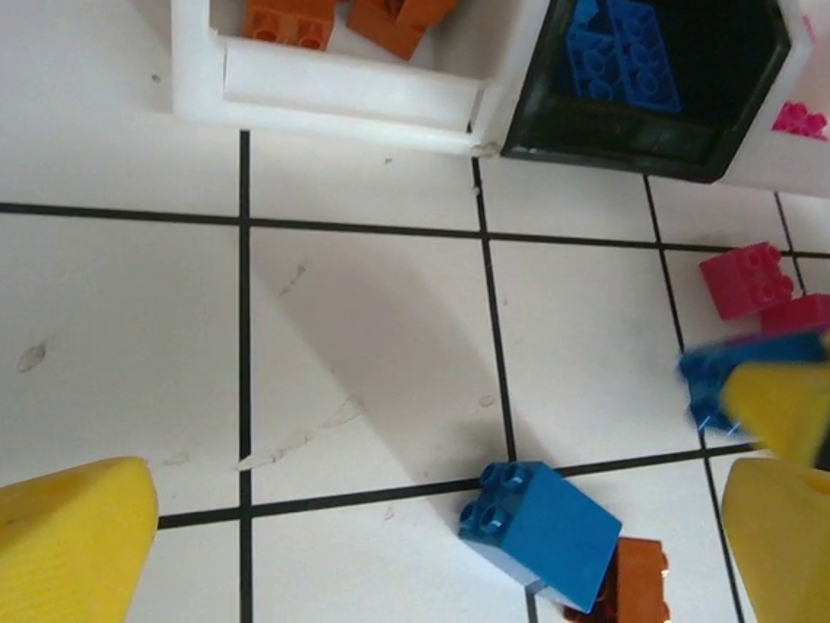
Q1. If my eyes are on the pink lego near [747, 283] and I'm where the camera is, should I glance right or left to spot the orange-brown brick near [291, 3]?
A1. left

Q2. If every pixel's y were replaced by height minus y, which side would the blue lego near [540, 528] land on, left or right?
A2. right

Q3. Moving from the blue lego near [540, 528] to the pink lego near [747, 283], does the horizontal pixel coordinate increase?
A3. yes

Q4. In the unaltered camera image, is the orange-brown brick near [291, 3] to the right or left of the gripper?
A4. left

Q5. Sorting objects by depth in ascending order, with depth measured from the camera, which comes last, the pink lego near [747, 283] or the blue lego near [540, 528]?
A5. the pink lego

Q6. Considering only the pink lego near [747, 283] and the blue lego near [540, 528], is the blue lego near [540, 528] in the background or the foreground?
A6. the foreground

